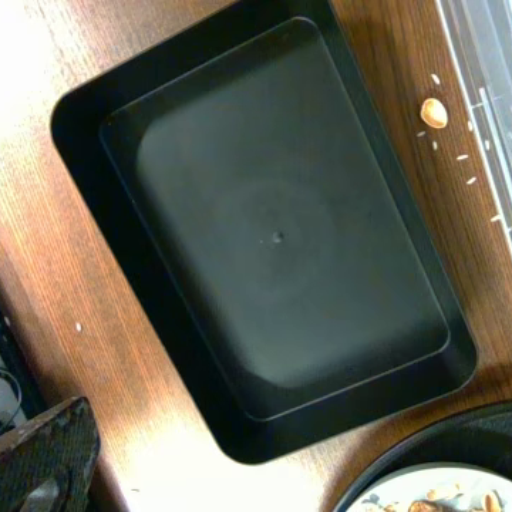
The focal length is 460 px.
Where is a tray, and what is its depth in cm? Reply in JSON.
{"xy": [229, 157], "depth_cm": 31.6}
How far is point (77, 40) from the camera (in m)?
0.308
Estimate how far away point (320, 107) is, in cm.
30.6
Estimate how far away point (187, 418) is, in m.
0.359
